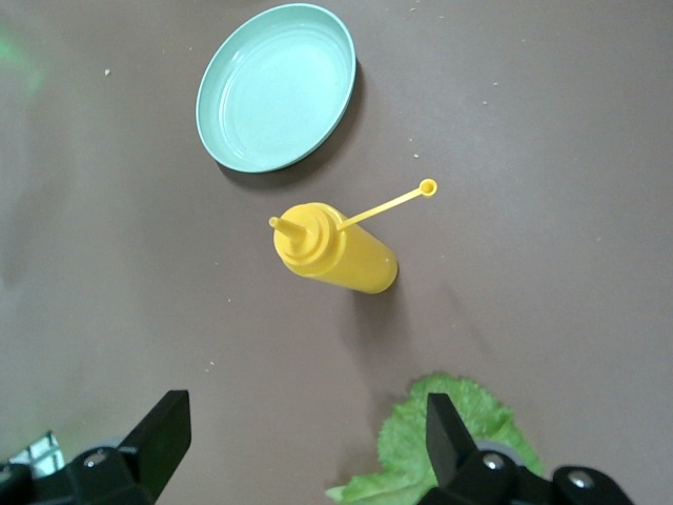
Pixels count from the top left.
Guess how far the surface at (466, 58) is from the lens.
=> 0.385 m, roughly.
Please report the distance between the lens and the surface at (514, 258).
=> I'd estimate 0.332 m.
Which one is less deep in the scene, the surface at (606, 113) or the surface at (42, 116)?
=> That would be the surface at (606, 113).
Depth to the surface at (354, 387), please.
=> 0.362 m or so.
